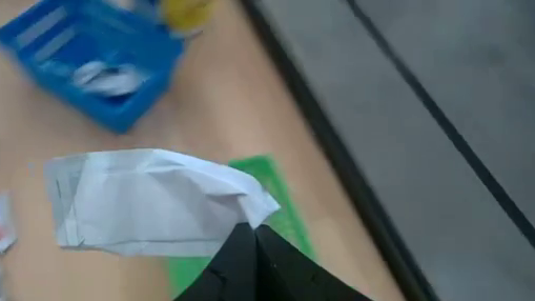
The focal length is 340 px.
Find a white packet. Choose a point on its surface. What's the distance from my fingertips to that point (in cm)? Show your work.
Where the fingertips would meet: pixel (253, 248), depth: about 10.9 cm
White packet: pixel (150, 200), depth: about 12.7 cm
Ahead = object depth - fingertip depth = 12.7 - 10.9 = 1.8 cm
Right of the fingertips: about -3.7 cm
Down from the fingertips: about -1.5 cm
Straight-line distance = sqrt(ahead^2 + right^2 + down^2) = sqrt(1.8^2 + (-3.7)^2 + (-1.5)^2) = 4.4 cm
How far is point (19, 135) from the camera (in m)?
0.342
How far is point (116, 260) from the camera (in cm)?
30.7
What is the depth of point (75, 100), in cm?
33.8
